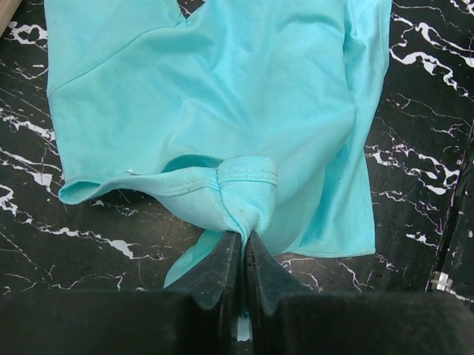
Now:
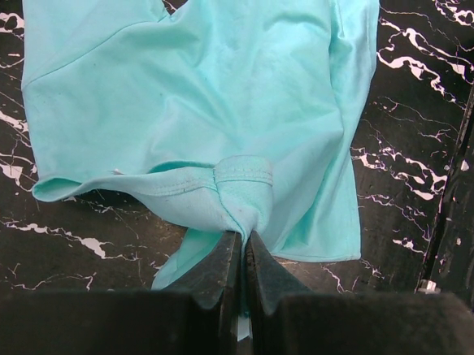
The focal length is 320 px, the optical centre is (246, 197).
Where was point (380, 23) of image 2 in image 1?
[393, 18]
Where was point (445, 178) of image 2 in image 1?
[457, 172]
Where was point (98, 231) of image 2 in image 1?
[125, 233]
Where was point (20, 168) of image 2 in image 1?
[50, 175]
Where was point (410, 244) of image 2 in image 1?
[423, 237]
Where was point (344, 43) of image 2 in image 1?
[357, 42]
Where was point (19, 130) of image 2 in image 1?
[47, 139]
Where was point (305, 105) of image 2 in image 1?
[320, 106]
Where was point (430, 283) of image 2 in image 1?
[442, 274]
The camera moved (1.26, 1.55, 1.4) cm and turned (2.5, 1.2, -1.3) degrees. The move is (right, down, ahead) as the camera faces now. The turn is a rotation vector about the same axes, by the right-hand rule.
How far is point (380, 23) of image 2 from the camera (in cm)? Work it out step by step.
In image 1: (393, 18)
Lens distortion: small
Without the rotation = (393, 18) rotated by (-2.5, -1.2, 1.3) degrees = (385, 41)
Parallax in y = 41 - 23 = 18 px
Pixels from centre = 41 - 197 = -156 px
Depth = (focal length * move down - pixels from centre * move ahead) / parallax = (320 * 1.55 - (-156) * 1.4) / 18 = (496 - (-218.4)) / 18 = 714.4 / 18 = 39.7 cm
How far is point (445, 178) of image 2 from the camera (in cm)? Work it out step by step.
In image 1: (457, 172)
Lens distortion: small
Without the rotation = (457, 172) rotated by (-2.5, -1.2, 1.3) degrees = (447, 191)
Parallax in y = 191 - 178 = 13 px
Pixels from centre = 191 - 197 = -6 px
Depth = (focal length * move down - pixels from centre * move ahead) / parallax = (320 * 1.55 - (-6) * 1.4) / 13 = (496 - (-8.4)) / 13 = 504.4 / 13 = 38.8 cm
